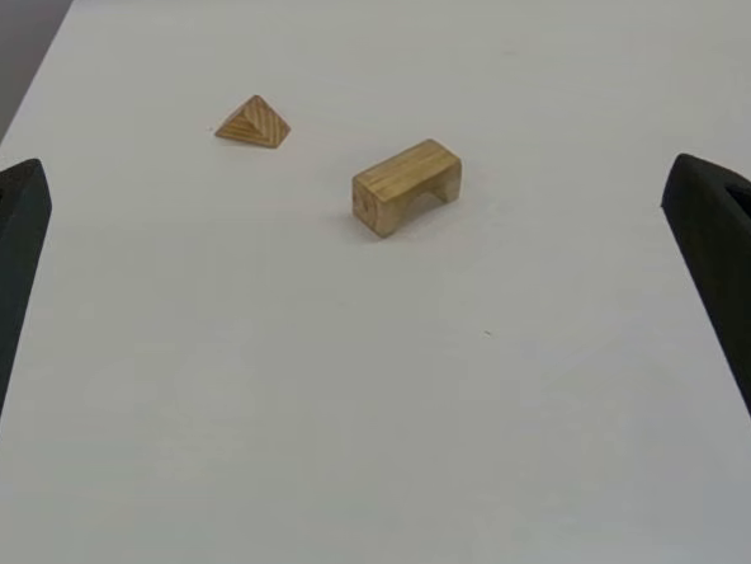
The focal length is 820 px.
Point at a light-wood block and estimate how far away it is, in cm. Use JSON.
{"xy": [417, 173], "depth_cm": 47.6}
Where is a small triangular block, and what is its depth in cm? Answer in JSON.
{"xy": [254, 126], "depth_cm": 55.1}
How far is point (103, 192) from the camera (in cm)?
52.2
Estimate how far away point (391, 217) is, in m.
0.472
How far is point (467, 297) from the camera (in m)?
0.442
